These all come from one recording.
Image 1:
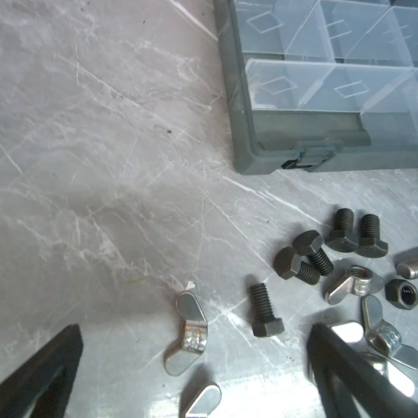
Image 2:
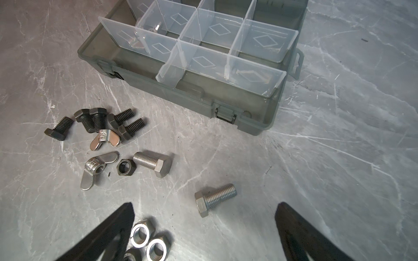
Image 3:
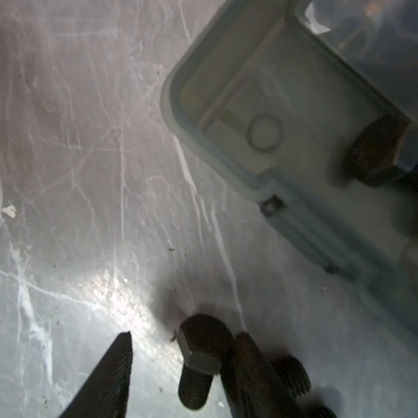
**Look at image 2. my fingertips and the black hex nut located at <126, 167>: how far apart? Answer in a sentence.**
Measured at the fingertips, my distance to the black hex nut located at <126, 167> is 6.2 inches.

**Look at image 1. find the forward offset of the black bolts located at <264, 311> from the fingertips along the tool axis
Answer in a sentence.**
For the fingertips to be even with the black bolts located at <264, 311>, the arm must advance 2.4 inches.

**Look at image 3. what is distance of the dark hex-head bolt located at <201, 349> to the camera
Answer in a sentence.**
Judging by eye, the dark hex-head bolt located at <201, 349> is 3.7 inches from the camera.

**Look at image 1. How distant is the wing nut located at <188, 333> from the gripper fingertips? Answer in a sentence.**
Measured at the fingertips, my distance to the wing nut located at <188, 333> is 3.1 inches.

